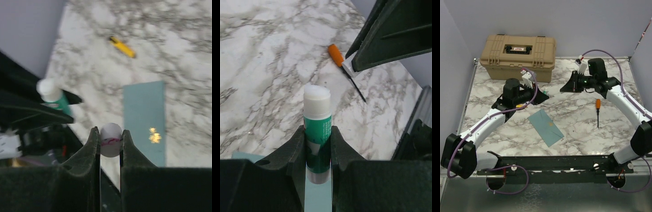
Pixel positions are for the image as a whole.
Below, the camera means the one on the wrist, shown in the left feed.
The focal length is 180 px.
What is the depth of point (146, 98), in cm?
39.2
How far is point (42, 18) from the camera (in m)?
0.63
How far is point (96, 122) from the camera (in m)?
0.51
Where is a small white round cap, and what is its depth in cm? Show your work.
Pixel: (111, 139)
Edges: (111, 122), (111, 157)
Apparent span = 157 - 122 = 35 px
Physical span ≈ 2.8 cm
Depth = focal length * physical span / apparent span = 180 * 2.8 / 35 = 14.4 cm
